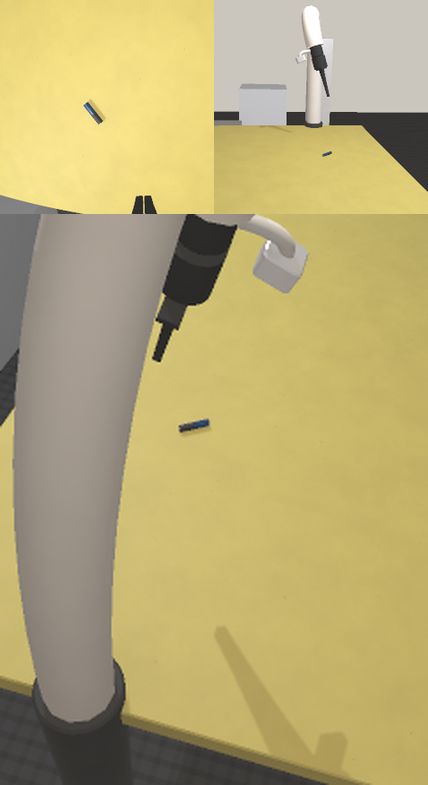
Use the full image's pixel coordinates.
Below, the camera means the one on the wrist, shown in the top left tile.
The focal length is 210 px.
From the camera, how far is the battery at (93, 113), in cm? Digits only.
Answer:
36.2
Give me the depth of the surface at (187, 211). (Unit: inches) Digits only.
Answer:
14.3
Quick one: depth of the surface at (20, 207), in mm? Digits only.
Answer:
1482
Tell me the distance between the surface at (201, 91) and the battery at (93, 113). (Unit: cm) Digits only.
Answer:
18.8
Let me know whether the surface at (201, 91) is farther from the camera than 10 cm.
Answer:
yes
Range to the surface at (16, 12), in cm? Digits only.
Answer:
37.5
